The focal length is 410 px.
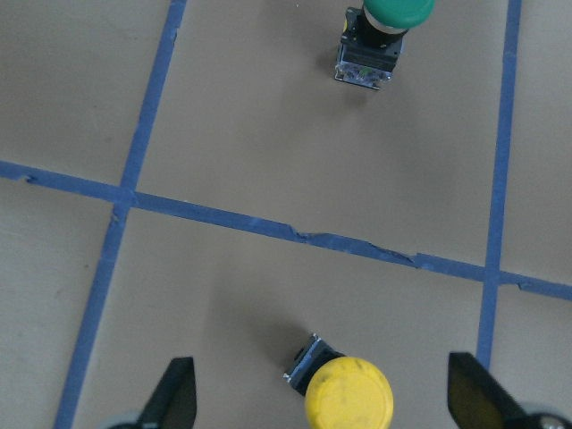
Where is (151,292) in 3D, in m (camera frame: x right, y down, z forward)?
(-0.083, 0.048, 0.246)

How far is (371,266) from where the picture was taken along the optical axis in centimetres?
26.0

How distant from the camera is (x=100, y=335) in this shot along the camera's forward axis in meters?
0.240

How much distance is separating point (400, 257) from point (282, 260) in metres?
0.075

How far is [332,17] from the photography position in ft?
0.936

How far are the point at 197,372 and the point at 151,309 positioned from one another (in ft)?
0.150

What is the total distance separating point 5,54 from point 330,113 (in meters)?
0.211

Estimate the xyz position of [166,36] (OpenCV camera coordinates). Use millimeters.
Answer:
(-82, -116, 272)

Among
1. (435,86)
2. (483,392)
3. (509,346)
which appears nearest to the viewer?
(483,392)

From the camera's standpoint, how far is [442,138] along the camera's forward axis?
0.912 ft

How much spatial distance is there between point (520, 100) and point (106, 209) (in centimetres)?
28.5

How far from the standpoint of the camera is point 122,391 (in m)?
0.236

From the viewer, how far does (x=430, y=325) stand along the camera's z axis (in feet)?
0.846

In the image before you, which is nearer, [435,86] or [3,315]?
[3,315]

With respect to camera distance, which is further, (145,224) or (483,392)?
(145,224)

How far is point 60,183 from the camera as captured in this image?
0.251 metres

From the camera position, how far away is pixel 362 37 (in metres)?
0.238
